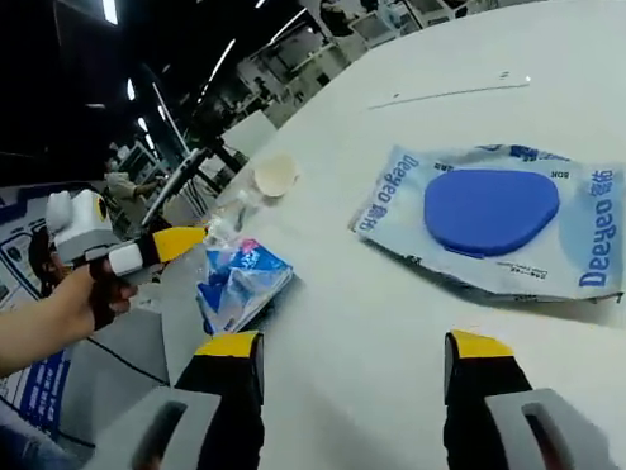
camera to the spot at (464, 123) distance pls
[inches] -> 9.5
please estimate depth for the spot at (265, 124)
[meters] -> 2.152
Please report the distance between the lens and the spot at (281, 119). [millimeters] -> 4461
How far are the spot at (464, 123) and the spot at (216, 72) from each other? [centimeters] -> 537.6
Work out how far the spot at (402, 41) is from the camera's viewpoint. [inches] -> 28.5
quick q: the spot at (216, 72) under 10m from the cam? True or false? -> true
